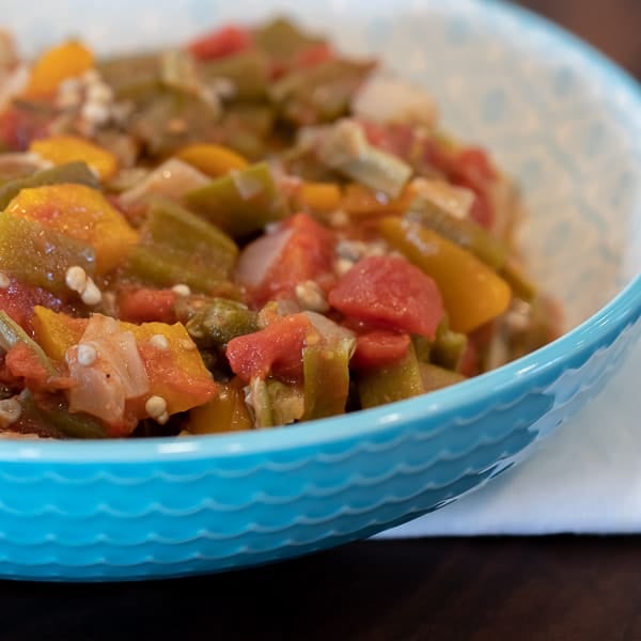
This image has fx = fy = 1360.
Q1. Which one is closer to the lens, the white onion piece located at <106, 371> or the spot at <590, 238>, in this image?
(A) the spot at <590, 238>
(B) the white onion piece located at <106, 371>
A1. B

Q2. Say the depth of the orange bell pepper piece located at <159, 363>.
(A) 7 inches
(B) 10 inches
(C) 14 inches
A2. B

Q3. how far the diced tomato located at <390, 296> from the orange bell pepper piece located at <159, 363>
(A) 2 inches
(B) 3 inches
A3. A

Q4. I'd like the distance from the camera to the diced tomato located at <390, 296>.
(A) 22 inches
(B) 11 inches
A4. B

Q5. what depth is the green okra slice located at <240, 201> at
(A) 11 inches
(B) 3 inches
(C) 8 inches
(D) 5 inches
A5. A

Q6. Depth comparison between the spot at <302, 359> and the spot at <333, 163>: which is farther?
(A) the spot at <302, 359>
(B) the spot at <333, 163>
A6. B

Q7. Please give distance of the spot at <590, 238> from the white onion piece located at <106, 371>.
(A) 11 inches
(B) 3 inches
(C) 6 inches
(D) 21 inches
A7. C

